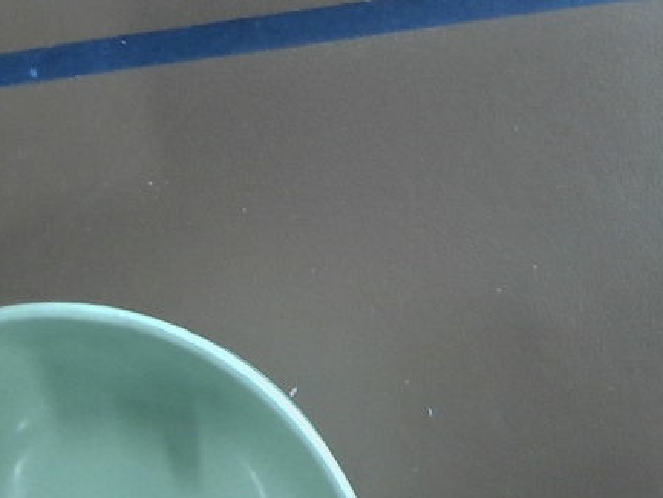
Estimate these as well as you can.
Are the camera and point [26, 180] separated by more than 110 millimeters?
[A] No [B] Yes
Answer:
[B] Yes
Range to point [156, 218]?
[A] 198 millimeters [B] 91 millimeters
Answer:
[A] 198 millimeters
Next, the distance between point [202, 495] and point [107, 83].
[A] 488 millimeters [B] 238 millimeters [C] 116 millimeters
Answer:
[C] 116 millimeters
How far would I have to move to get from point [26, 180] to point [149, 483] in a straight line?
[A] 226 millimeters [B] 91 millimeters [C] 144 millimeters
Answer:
[B] 91 millimeters
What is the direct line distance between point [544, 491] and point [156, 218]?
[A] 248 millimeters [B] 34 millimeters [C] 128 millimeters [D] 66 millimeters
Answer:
[C] 128 millimeters
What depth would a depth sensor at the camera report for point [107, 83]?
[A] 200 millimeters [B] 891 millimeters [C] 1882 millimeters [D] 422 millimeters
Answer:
[A] 200 millimeters
